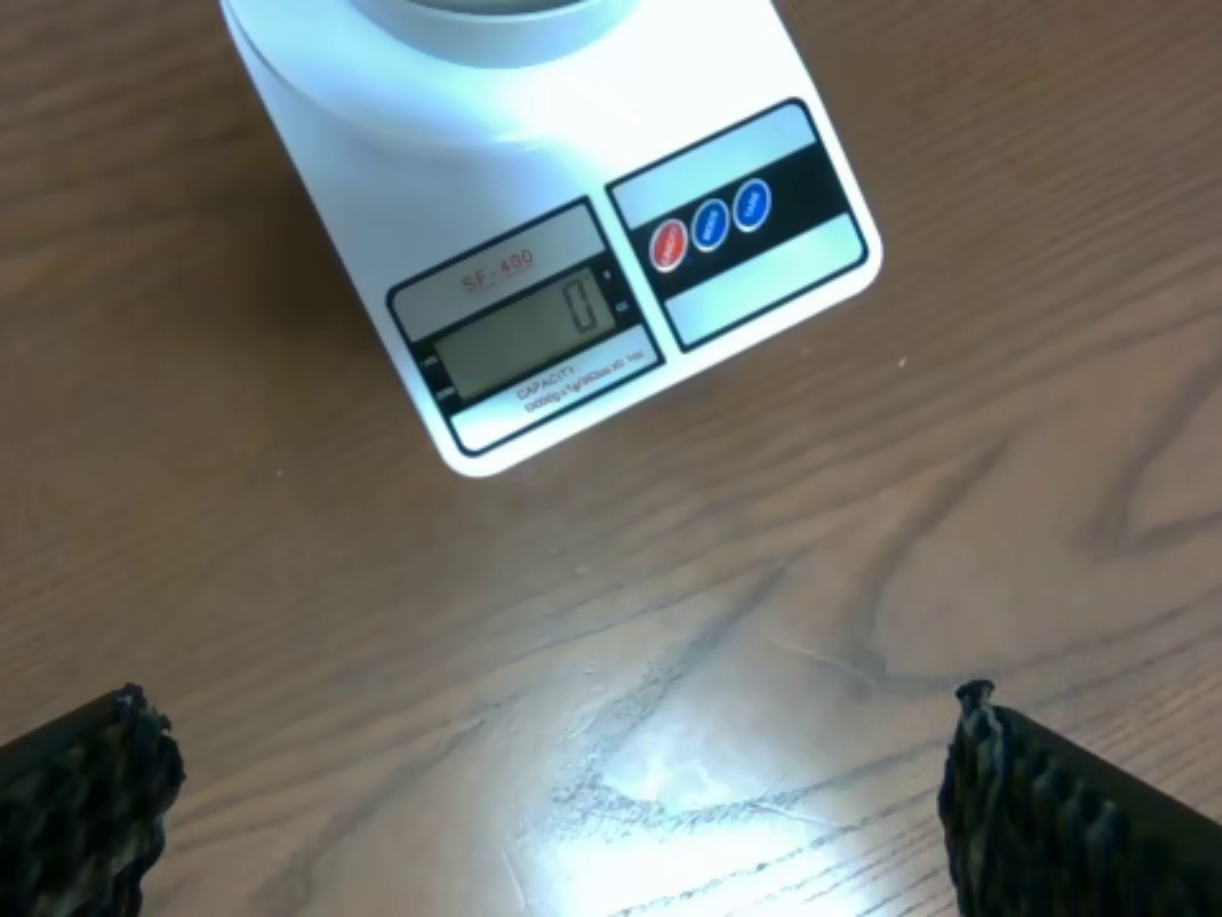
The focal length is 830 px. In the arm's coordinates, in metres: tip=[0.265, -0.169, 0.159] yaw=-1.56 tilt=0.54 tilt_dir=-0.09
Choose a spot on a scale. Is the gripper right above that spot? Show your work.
Scale: at (568, 156)
Going straight down, the gripper lands at: (529, 608)
Offset right in the picture ≈ 0.009 m
Offset up in the picture ≈ 0.135 m
Picture right, in the arm's axes = (cos(yaw), sin(yaw)) = (cos(-1.56), sin(-1.56)) = (0.011, -1.000)
Picture up, in the arm's axes = (-sin(yaw), cos(yaw)) = (1.000, 0.011)
Move = offset right × picture right + offset up × picture up = 0.009 × (0.011, -1.000) + 0.135 × (1.000, 0.011) = (0.135, -0.008) m
New position = tip + move = (0.265, -0.169) + (0.135, -0.008) = (0.400, -0.177) m
Distance to move = √(0.135² + (-0.008)²) = 0.135 m
Lined up (within 0.02 m)? 0.135 ≥ 0.02, so no
